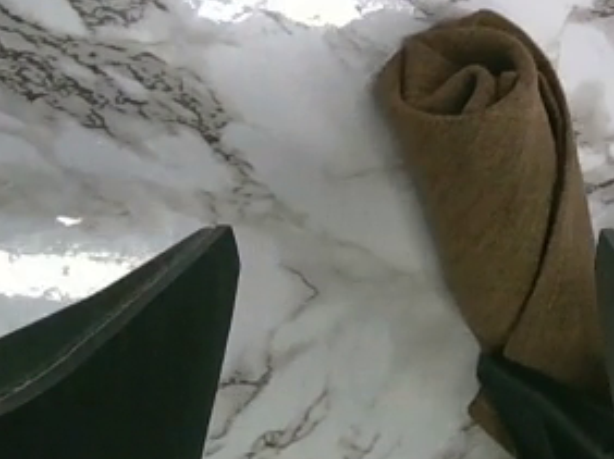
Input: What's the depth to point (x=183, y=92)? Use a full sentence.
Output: In this image, the depth of point (x=183, y=92) is roughly 221 mm.
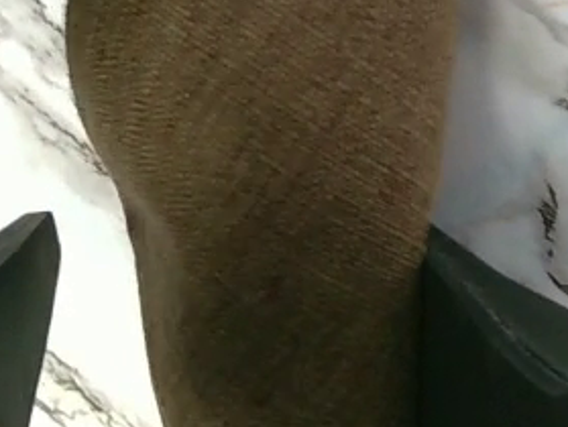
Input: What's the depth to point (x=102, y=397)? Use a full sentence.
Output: In this image, the depth of point (x=102, y=397) is roughly 227 mm.
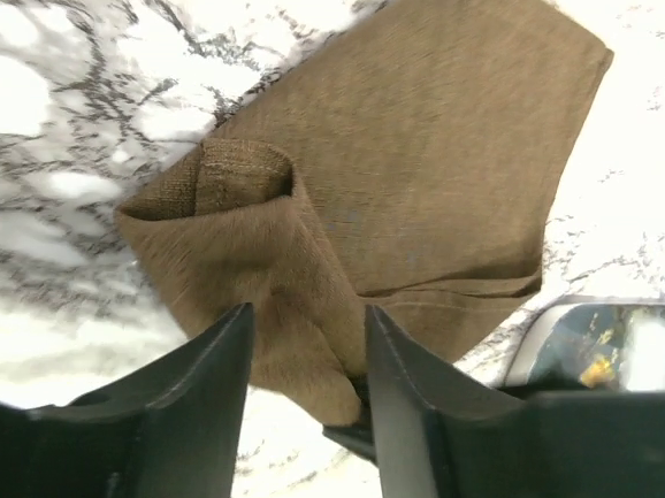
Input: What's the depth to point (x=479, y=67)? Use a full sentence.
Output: In this image, the depth of point (x=479, y=67) is roughly 216 mm.
